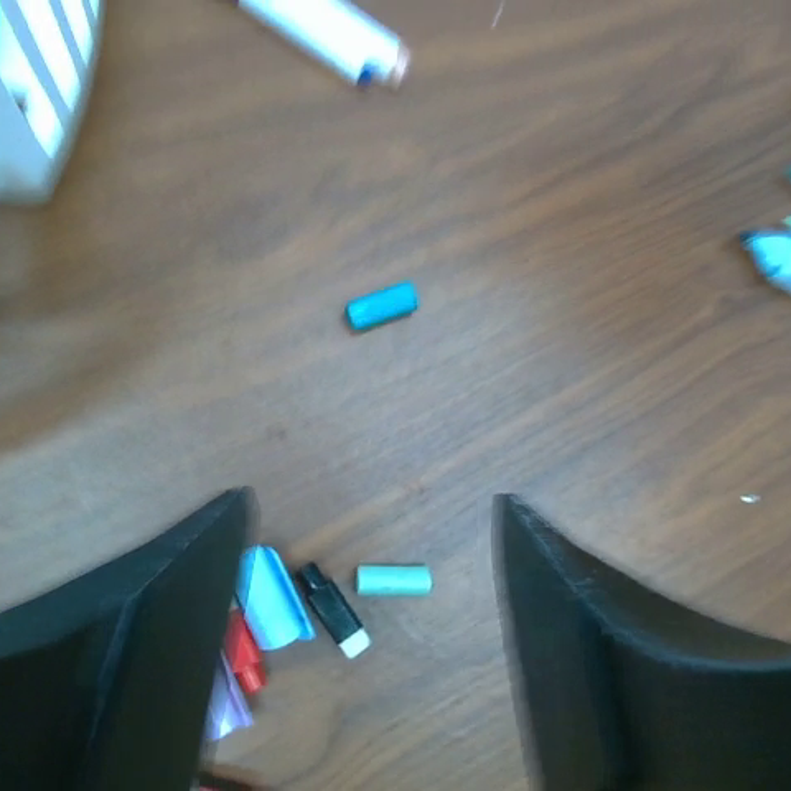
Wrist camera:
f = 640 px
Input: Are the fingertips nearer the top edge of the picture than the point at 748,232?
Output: no
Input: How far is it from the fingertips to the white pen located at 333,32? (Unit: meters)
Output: 0.246 m
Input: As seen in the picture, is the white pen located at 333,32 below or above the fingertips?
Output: above
